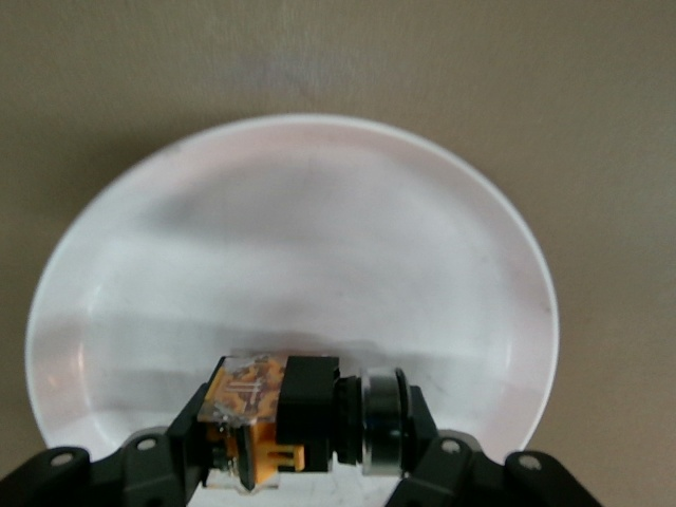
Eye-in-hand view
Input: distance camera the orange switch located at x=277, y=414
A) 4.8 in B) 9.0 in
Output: A) 4.8 in
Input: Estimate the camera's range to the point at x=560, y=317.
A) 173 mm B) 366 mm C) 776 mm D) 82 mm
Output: A) 173 mm
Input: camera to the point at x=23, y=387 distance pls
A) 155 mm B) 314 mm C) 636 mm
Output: A) 155 mm
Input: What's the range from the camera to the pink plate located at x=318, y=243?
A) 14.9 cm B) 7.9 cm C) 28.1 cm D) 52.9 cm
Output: A) 14.9 cm
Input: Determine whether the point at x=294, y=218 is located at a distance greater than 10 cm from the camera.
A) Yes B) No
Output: A) Yes
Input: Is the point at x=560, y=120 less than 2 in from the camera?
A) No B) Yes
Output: A) No
